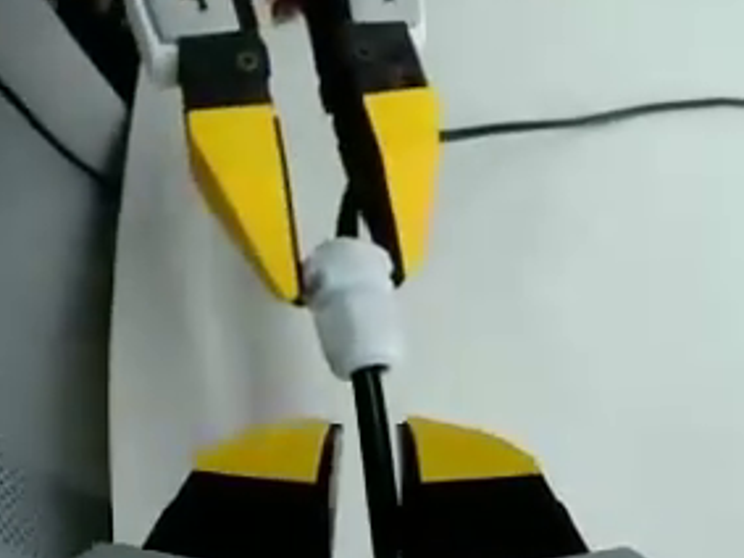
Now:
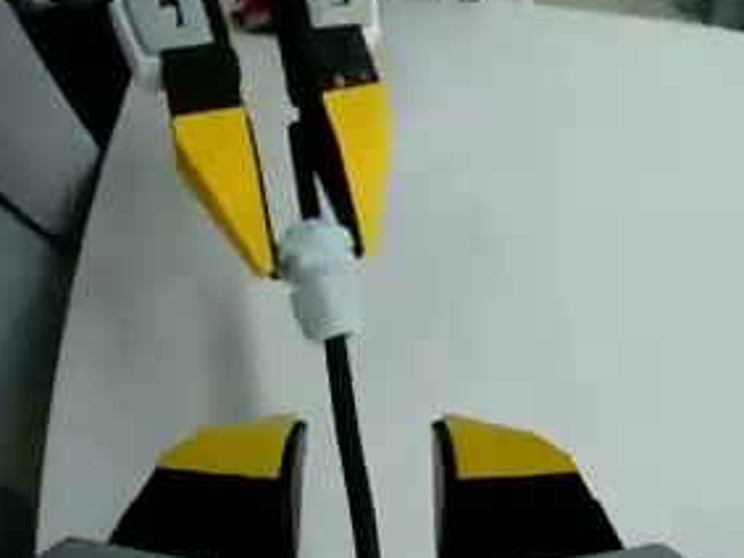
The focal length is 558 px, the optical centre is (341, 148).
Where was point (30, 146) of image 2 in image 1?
[64, 109]
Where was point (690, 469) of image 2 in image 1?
[728, 334]
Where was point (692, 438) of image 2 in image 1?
[726, 306]
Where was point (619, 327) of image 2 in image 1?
[641, 212]
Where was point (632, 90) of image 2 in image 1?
[624, 8]
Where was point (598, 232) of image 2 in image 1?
[609, 132]
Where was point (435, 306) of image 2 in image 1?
[467, 207]
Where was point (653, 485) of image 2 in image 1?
[696, 350]
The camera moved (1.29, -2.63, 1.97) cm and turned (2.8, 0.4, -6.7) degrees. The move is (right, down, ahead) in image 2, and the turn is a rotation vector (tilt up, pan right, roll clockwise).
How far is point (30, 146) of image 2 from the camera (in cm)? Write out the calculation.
Same point in image 1: (64, 109)
Lens distortion: too large to triangulate
Estimated depth ≈ 28.1 cm
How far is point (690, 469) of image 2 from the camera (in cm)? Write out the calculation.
Same point in image 1: (728, 334)
Lens distortion: too large to triangulate
Estimated depth ≈ 18.6 cm
